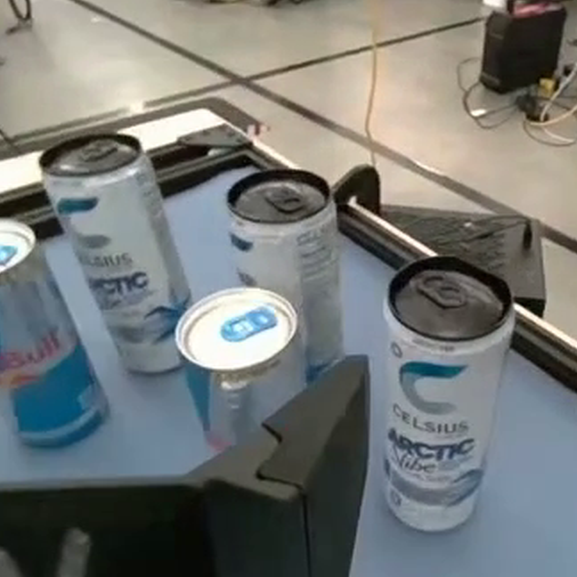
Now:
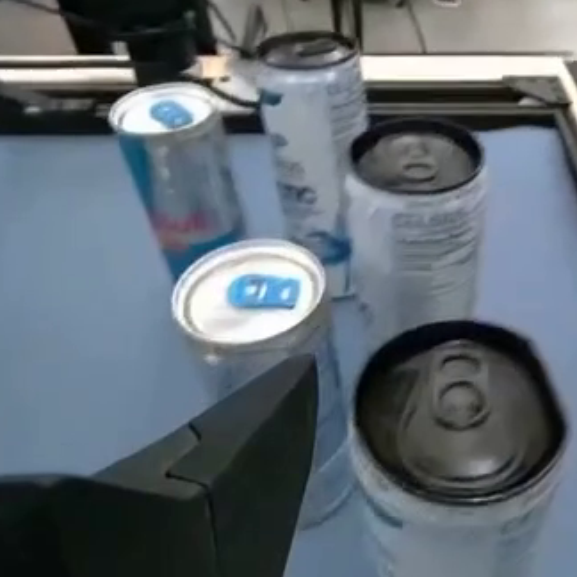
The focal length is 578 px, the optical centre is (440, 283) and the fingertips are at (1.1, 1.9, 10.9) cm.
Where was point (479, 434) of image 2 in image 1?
[468, 307]
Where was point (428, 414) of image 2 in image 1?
[436, 305]
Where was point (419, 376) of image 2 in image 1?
[415, 294]
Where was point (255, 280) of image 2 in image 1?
[236, 319]
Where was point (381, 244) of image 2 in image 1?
[289, 263]
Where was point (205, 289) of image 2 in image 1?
[197, 338]
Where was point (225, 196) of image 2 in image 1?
[60, 312]
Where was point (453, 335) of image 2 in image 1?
[418, 270]
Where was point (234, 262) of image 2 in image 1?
[208, 313]
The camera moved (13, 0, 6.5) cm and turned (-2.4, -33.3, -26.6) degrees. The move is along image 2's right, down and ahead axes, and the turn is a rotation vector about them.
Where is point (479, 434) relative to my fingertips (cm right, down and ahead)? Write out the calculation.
Same point in image 1: (468, 307)
Lens distortion: small
Without the rotation = (468, 307) rotated by (2.4, 33.3, 26.6) degrees = (833, 388)
Disparity in x = 833 - 479 = 354 px
Pixels from centre = 833 - 440 = 393 px
Depth = (focal length * move right - pixels from centre * move ahead) / disparity = (578 * 13 - 393 * 6.5) / 354 = (7514 - 2554.5) / 354 = 4959.5 / 354 = 14.0 cm
Right of the camera = (x - centre x) * depth / focal length = (479 - 440) * 14.0 / 578 = 0.9 cm
Down from the camera = (y - centre y) * depth / focal length = (434 - 283) * 14.0 / 578 = 3.7 cm
Offset = (right, down, depth) - fingertips = (0.9, 3.7, 14.0) - (1.1, 1.9, 10.9) = (-0.2, 1.8, 3.1) cm
Between the fingers? no
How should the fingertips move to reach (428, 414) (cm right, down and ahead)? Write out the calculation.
Same point in image 1: (436, 305)
Lens distortion: small
Without the rotation = (436, 305) rotated by (2.4, 33.3, 26.6) degrees = (793, 366)
Disparity in x = 793 - 428 = 365 px
Pixels from centre = 793 - 440 = 353 px
Depth = (focal length * move right - pixels from centre * move ahead) / disparity = (578 * 13 - 353 * 6.5) / 365 = (7514 - 2294.5) / 365 = 5219.5 / 365 = 14.3 cm
Right of the camera = (x - centre x) * depth / focal length = (428 - 440) * 14.3 / 578 = -0.3 cm
Down from the camera = (y - centre y) * depth / focal length = (414 - 283) * 14.3 / 578 = 3.2 cm
Offset = (right, down, depth) - fingertips = (-0.3, 3.2, 14.3) - (1.1, 1.9, 10.9) = (-1.4, 1.3, 3.4) cm
Between the fingers? no
